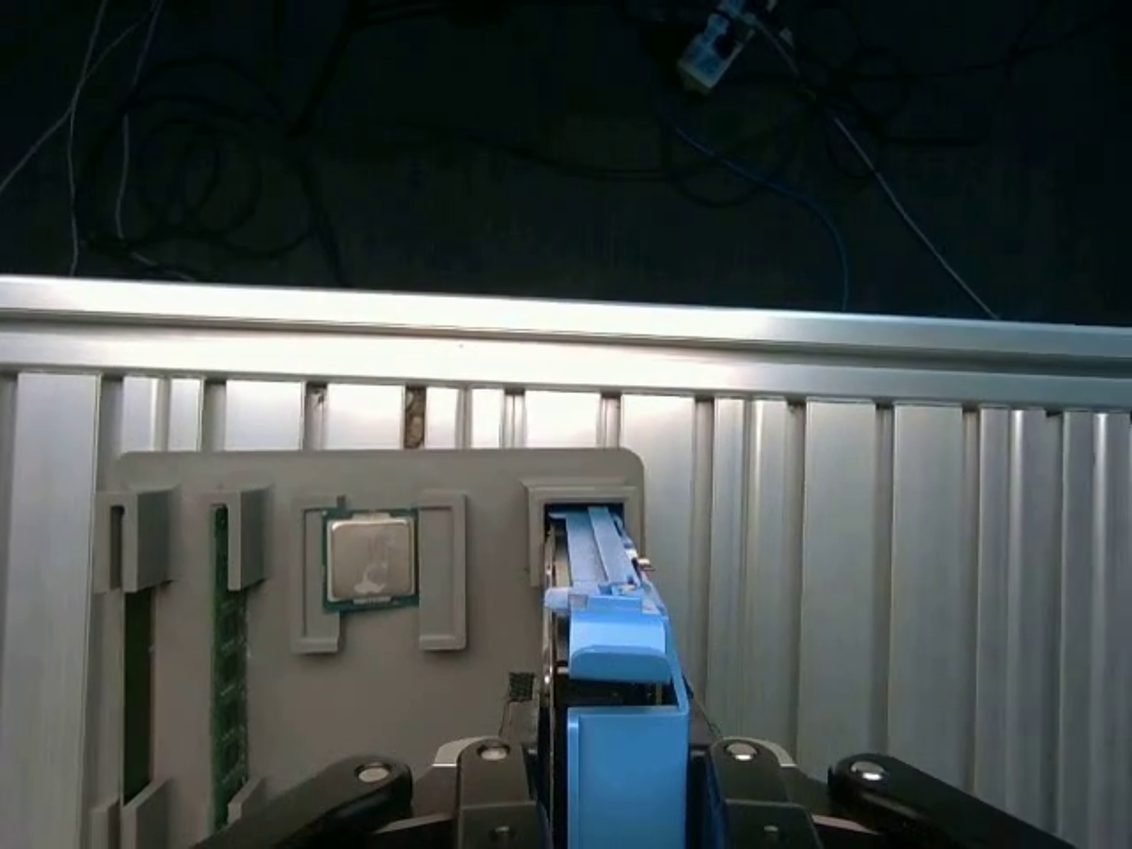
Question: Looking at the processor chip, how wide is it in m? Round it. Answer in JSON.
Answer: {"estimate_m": 0.03}

